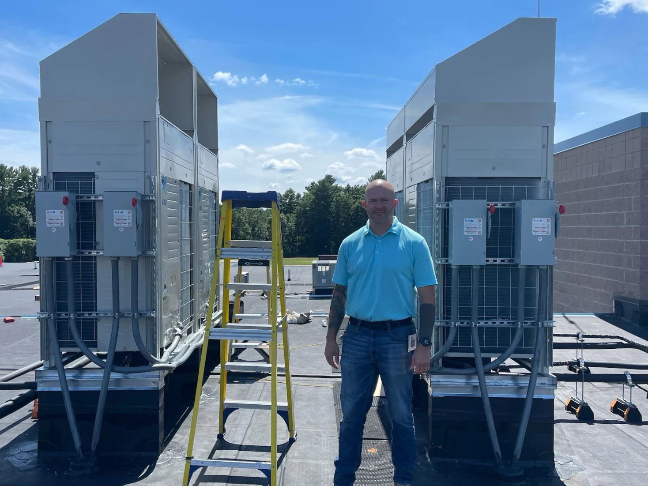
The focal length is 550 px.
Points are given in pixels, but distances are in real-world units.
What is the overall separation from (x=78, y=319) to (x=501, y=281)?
3634 millimetres

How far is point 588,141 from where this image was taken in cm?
1362

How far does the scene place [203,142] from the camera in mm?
7416

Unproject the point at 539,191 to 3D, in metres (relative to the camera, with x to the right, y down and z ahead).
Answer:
(1.78, -0.43, 4.59)

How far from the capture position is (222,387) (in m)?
4.87

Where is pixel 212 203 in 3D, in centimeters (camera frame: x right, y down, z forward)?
(-148, -52, 720)

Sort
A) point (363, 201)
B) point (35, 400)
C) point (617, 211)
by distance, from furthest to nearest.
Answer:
point (617, 211) > point (35, 400) > point (363, 201)

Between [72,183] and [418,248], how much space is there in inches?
115

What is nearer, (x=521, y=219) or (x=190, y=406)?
(x=521, y=219)

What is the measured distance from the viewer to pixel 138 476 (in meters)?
4.08

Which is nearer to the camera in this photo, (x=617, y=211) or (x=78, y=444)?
(x=78, y=444)

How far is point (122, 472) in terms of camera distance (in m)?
4.15

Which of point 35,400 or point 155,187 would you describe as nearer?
point 155,187

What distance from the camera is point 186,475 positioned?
12.3 feet

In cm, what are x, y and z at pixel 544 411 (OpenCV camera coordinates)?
(175, 134, 439)

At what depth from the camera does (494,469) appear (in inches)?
167

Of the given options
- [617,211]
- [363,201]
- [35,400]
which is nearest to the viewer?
[363,201]

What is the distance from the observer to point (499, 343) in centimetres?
483

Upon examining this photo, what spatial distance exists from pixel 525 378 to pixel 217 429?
2.79 m

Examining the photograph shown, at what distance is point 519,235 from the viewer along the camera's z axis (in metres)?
4.32

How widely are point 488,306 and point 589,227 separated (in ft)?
33.4

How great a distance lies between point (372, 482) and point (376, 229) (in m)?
1.90

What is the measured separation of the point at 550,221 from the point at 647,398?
345 centimetres
